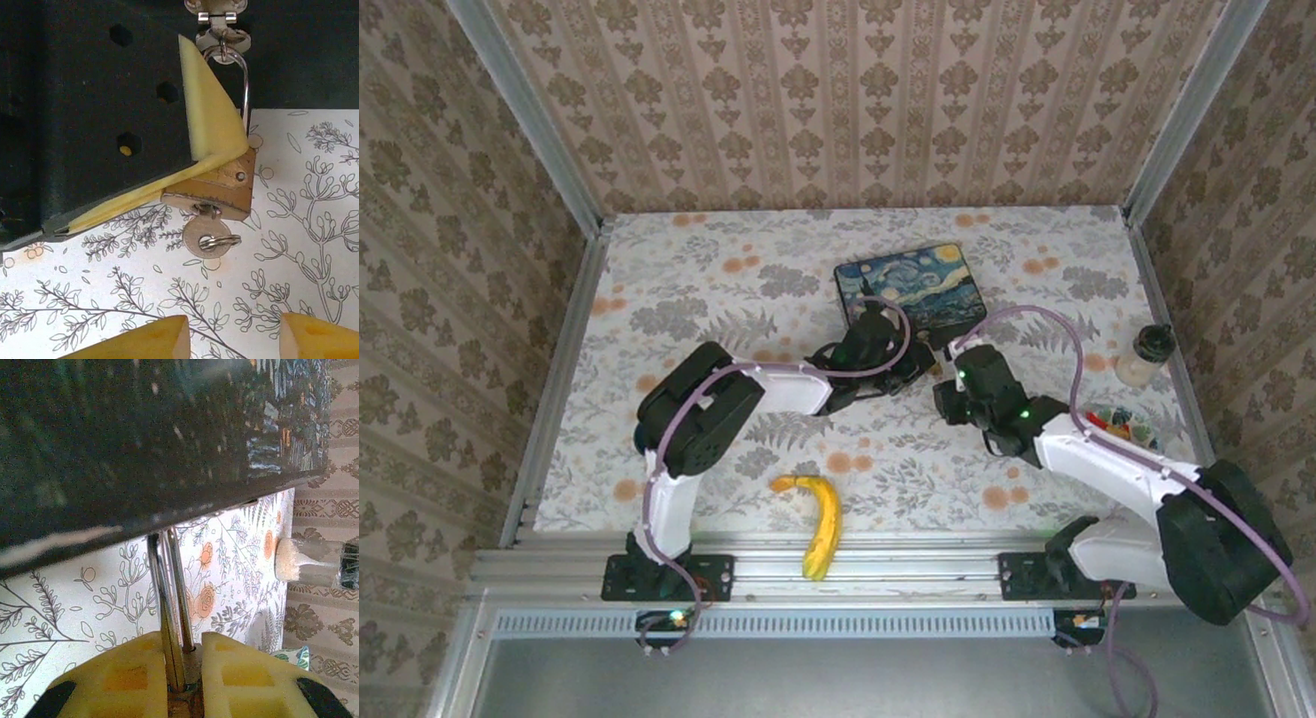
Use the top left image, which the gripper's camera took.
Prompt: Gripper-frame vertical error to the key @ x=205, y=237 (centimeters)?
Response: Nudge it 1.2 cm up.

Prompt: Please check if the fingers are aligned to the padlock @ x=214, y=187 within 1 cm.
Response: No

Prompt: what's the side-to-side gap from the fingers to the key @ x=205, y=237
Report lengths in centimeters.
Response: Best guess: 0.9 cm to the left.

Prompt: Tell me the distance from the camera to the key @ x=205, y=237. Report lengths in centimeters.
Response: Around 11.5 cm.

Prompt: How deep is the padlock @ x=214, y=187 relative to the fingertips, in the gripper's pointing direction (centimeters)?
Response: Looks like 3.3 cm.

